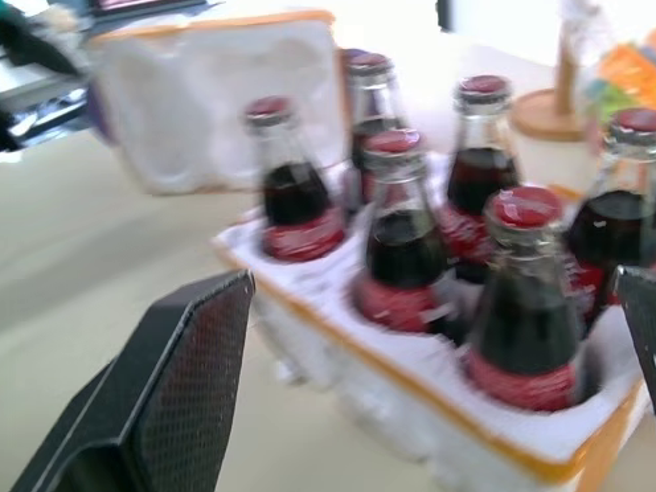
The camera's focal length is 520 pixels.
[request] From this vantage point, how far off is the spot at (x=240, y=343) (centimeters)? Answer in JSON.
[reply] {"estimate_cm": 9.4}
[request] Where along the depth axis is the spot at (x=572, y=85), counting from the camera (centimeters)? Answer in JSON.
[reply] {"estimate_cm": 57.7}
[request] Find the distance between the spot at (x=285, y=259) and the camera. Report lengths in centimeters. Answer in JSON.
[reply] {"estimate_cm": 31.9}
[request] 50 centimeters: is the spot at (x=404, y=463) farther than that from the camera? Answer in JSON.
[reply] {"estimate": false}
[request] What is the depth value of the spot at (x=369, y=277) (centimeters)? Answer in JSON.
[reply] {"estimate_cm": 26.6}
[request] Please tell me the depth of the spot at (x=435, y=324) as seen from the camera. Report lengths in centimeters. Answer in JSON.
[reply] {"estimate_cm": 26.4}
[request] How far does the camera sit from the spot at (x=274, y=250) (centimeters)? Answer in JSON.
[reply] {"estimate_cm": 31.9}
